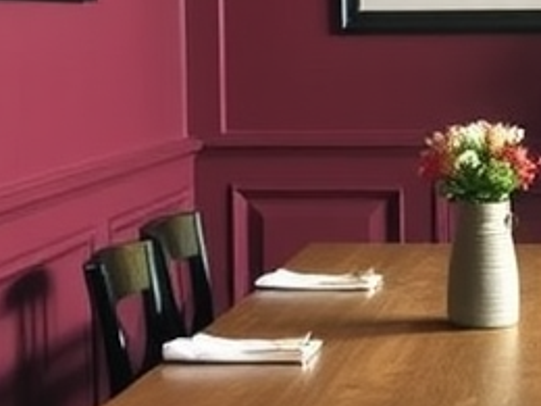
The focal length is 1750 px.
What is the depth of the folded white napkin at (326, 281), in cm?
379.1
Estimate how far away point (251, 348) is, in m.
2.98
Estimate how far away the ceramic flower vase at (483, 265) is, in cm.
328.9
